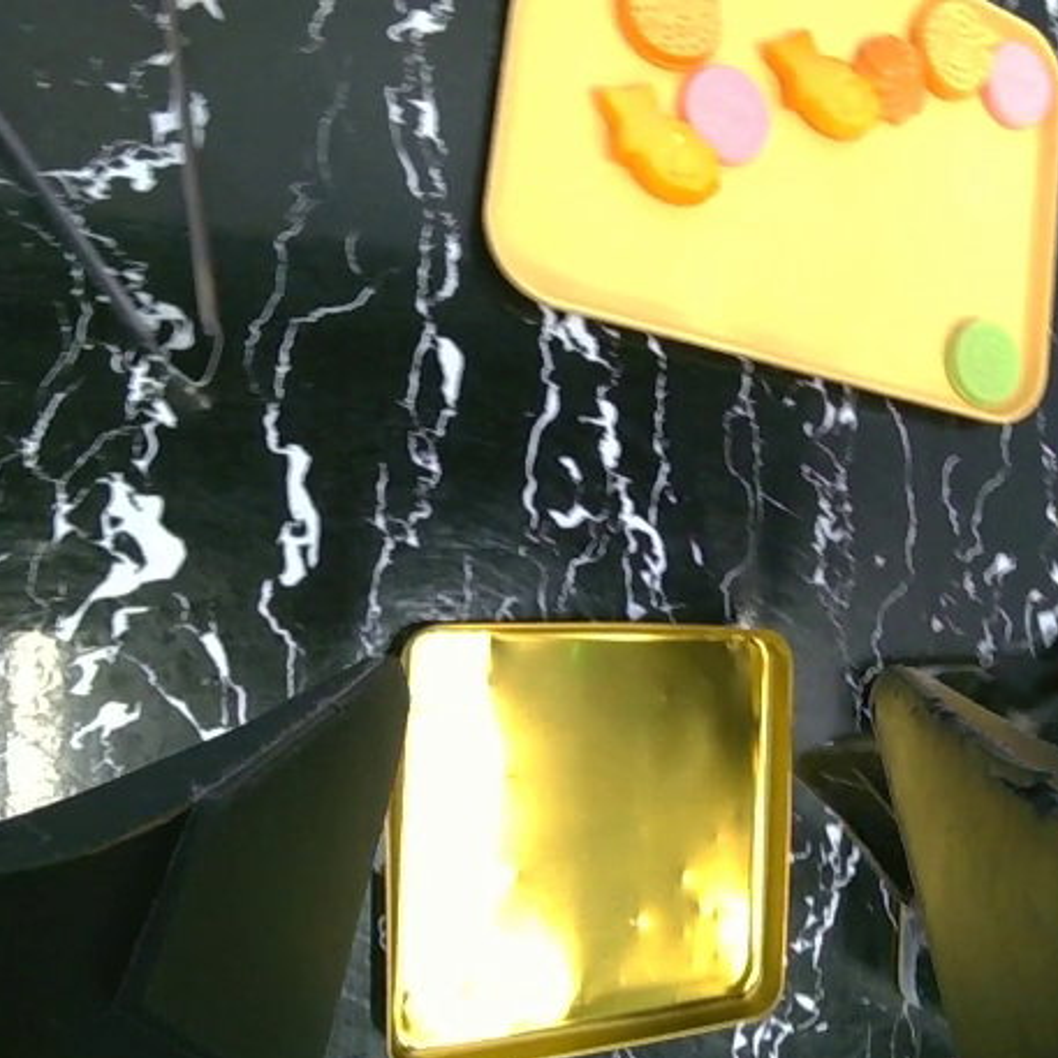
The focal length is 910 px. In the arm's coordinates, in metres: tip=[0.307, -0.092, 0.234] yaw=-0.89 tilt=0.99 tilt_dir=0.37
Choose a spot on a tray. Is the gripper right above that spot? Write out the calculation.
Tray: pixel (589, 823)
Where the gripper would land: (402, 638)
Gap right in the image ≈ 0.080 m
Gap up in the image ≈ -0.078 m
Image right, in the arm's axes = (cos(yaw), sin(yaw)) = (cos(-0.89), sin(-0.89)) = (0.629, -0.777)
Image up, in the arm's axes = (-sin(yaw), cos(yaw)) = (0.777, 0.629)
Move = gap right * image right + gap up * image up = 0.080 * (0.629, -0.777) + (-0.078) * (0.777, 0.629) = (-0.010, -0.111) m
Goal = tip + move = (0.307, -0.092) + (-0.010, -0.111) = (0.297, -0.203) m
Distance to move = sqrt((-0.010)^2 + (-0.111)^2) = 0.111 m
Lined up (within 0.02 m)? 0.111 >= 0.02, so no
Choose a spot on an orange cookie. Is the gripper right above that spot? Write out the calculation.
Orange cookie: pixel (672, 35)
Where the gripper would land: (402, 638)
Gap right in the image ≈ 0.104 m
Gap up in the image ≈ 0.265 m
Image right, in the arm's axes = (cos(yaw), sin(yaw)) = (cos(-0.89), sin(-0.89)) = (0.629, -0.777)
Image up, in the arm's axes = (-sin(yaw), cos(yaw)) = (0.777, 0.629)
Move = gap right * image right + gap up * image up = 0.104 * (0.629, -0.777) + 0.265 * (0.777, 0.629) = (0.271, 0.086) m
Goal = tip + move = (0.307, -0.092) + (0.271, 0.086) = (0.578, -0.006) m
Distance to move = sqrt(0.271^2 + 0.086^2) = 0.284 m
Lined up (within 0.02 m)? 0.284 >= 0.02, so no
